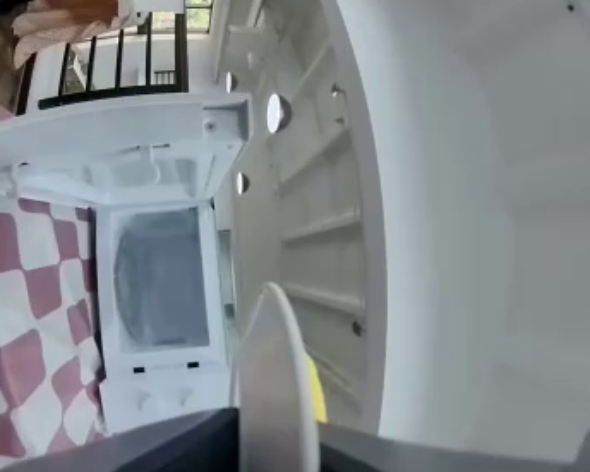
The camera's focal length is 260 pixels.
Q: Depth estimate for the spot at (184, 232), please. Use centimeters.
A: 48.1 centimeters
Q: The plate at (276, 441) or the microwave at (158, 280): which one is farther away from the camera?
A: the microwave
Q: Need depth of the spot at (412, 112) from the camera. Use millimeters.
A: 1912 millimeters
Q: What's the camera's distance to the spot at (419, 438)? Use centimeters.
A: 176.3 centimeters
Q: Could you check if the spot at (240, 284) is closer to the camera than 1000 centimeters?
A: yes
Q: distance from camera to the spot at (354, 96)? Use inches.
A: 72.8 inches
